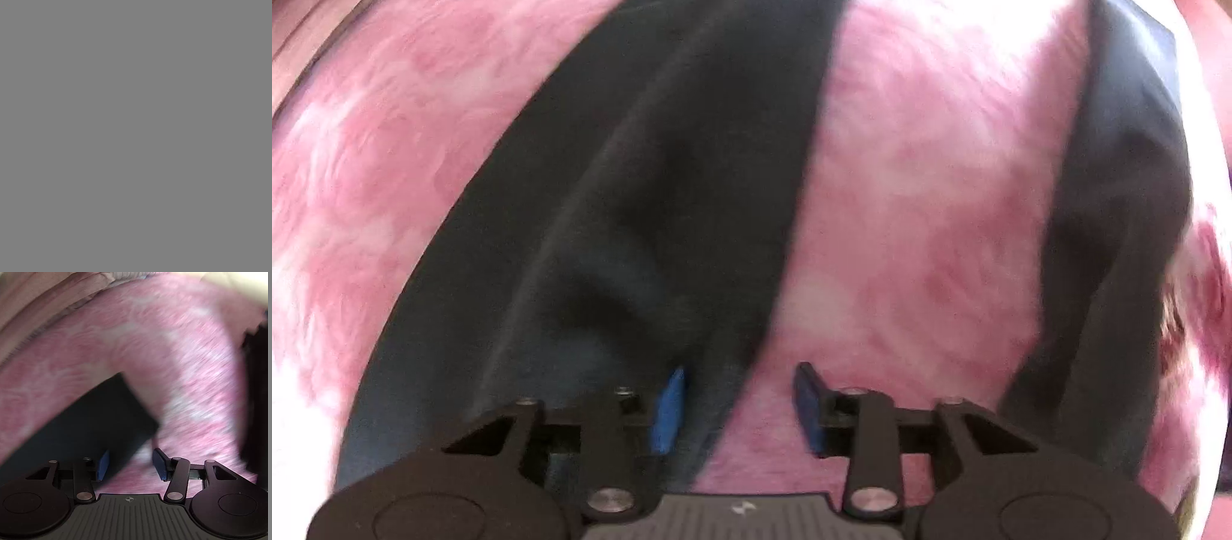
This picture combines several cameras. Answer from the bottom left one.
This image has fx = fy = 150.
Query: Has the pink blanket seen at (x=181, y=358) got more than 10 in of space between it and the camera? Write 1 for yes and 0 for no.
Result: 0
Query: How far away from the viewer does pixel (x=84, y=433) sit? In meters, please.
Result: 0.179
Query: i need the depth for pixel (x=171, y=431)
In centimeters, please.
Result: 16.0
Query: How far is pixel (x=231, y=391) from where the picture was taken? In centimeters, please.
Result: 16.6
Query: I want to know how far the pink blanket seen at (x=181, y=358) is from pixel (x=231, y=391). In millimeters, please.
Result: 83
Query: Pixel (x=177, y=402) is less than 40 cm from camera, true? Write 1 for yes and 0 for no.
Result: 1
